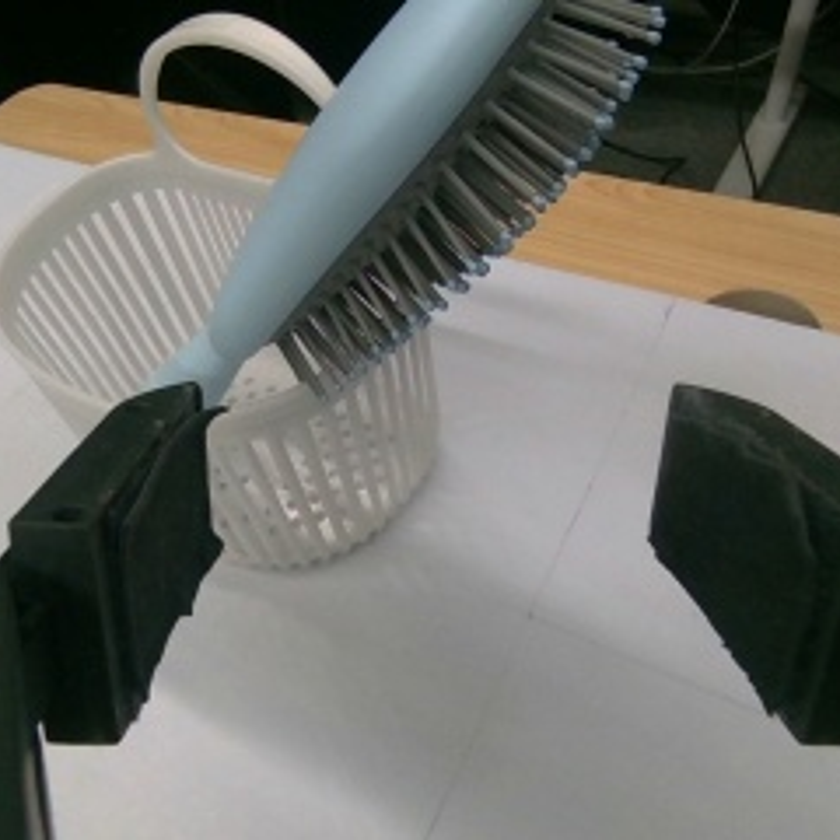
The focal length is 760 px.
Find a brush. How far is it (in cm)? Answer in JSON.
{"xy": [463, 120], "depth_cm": 12.1}
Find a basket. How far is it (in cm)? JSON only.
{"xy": [110, 271], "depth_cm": 27.5}
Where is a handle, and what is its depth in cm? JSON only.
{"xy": [267, 43], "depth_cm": 19.8}
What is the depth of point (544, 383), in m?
0.291
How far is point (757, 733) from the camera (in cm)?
20.3
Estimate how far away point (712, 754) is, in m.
0.202
